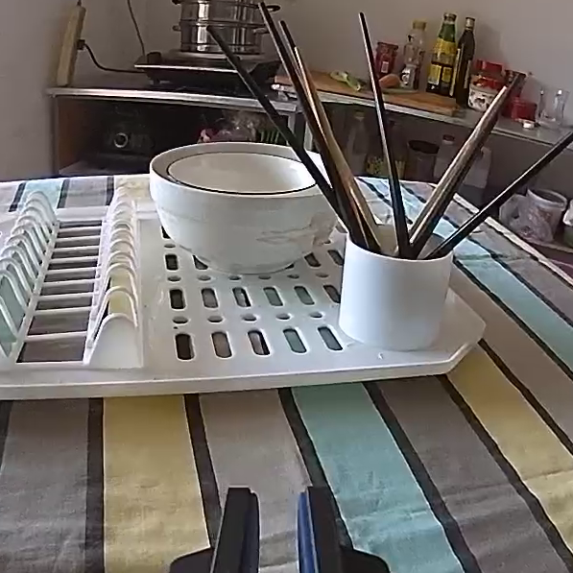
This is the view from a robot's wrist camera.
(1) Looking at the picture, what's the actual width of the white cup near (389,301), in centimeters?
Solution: 6.5 centimeters
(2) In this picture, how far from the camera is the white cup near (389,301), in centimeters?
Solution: 34.4 centimeters
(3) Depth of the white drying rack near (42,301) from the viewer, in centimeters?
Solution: 38.6 centimeters
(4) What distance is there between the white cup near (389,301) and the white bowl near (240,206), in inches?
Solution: 4.6 inches
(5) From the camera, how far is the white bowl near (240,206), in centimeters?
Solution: 38.0 centimeters
